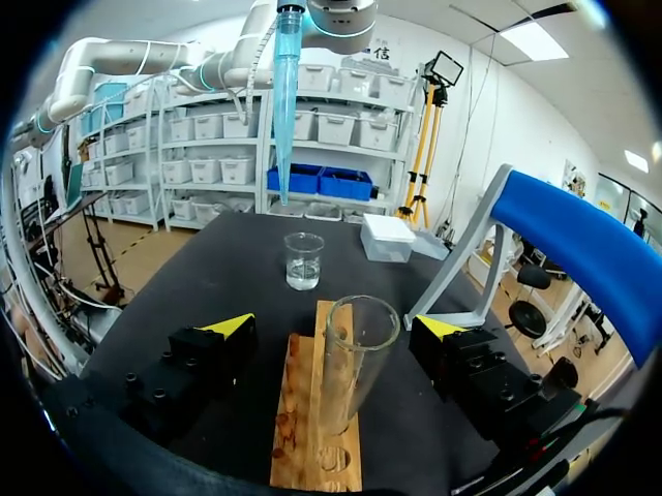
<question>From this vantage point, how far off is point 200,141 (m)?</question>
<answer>The depth is 1.51 m.</answer>
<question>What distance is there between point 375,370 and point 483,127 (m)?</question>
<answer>It's about 2.92 m.</answer>
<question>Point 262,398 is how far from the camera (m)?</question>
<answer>Maybe 0.19 m.</answer>
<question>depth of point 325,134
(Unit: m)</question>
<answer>Close to 1.49 m.</answer>
